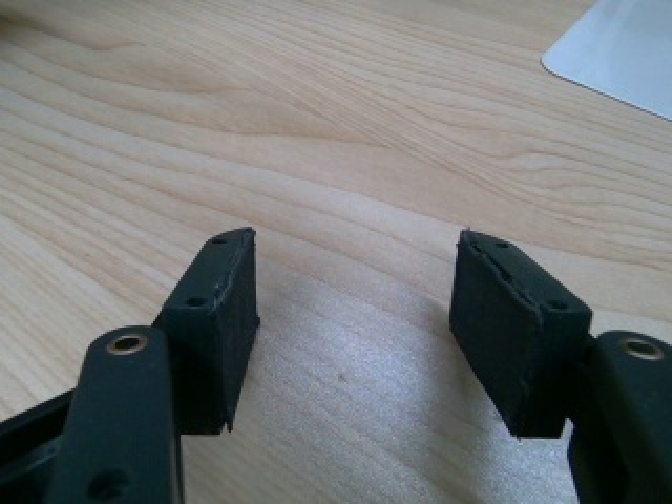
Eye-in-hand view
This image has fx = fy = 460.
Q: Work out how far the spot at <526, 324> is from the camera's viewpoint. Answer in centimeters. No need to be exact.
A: approx. 7 centimeters
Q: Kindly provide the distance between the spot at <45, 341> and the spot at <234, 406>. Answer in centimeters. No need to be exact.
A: approx. 5 centimeters
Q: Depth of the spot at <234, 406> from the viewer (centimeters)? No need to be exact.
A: approx. 8 centimeters
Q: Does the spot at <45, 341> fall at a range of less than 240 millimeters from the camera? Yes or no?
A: yes
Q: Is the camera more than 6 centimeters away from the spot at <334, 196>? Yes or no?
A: yes
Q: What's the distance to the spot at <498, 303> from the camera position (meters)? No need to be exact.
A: approx. 0.08 meters
